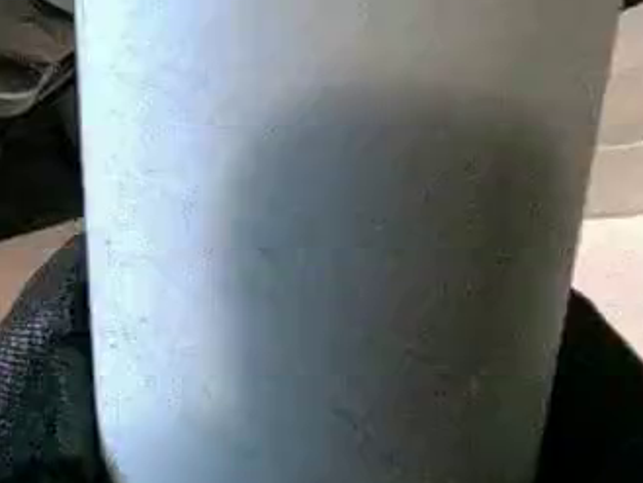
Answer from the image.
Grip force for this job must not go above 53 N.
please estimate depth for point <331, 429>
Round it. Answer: 6cm
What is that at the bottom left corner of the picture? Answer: It is a dark piece with a mesh-like texture, possibly part of the gripper.
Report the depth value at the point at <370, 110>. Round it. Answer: 5cm
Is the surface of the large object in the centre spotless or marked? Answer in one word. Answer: Marked
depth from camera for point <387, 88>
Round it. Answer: 5cm
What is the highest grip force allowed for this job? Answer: The highest grip force allowed is 53 N.
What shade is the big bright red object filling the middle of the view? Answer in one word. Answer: White
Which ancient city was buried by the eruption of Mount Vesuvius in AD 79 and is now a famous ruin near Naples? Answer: Pompeii was buried by that eruption.
